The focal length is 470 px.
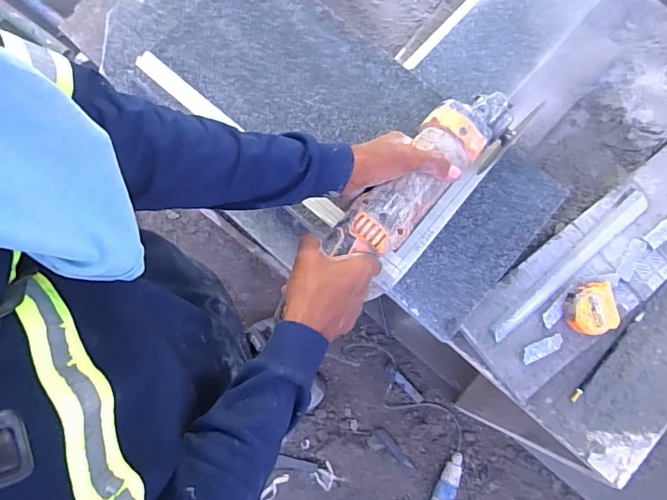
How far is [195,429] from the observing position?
0.378 meters

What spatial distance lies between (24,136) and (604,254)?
618mm

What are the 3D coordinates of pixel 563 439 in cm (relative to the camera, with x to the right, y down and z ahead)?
(28.1, 23.2, 57.0)

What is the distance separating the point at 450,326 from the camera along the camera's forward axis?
553mm

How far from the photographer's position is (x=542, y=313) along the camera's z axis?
0.581m

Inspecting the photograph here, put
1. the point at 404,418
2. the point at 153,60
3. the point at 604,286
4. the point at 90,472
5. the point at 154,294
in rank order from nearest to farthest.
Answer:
the point at 90,472 → the point at 154,294 → the point at 604,286 → the point at 153,60 → the point at 404,418

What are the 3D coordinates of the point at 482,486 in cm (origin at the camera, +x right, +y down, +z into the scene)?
(39.2, 62.1, 122.8)

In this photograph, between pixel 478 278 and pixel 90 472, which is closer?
pixel 90 472

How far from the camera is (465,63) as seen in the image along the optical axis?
63.8 cm

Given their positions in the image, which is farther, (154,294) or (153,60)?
(153,60)

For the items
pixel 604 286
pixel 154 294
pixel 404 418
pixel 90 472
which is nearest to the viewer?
pixel 90 472

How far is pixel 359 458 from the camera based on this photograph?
1262 millimetres

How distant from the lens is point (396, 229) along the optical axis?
19.12 inches

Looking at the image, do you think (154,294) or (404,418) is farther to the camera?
(404,418)

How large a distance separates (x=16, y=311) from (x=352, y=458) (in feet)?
3.852

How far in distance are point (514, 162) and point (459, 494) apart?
0.993 m

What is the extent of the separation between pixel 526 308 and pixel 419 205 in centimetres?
20.9

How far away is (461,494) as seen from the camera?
1.227m

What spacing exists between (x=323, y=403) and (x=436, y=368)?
0.329m

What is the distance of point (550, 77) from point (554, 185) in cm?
15.9

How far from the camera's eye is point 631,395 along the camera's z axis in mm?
573

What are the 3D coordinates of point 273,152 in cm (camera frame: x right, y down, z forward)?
(-5.6, -9.2, 44.0)

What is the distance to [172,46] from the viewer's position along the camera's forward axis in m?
0.631
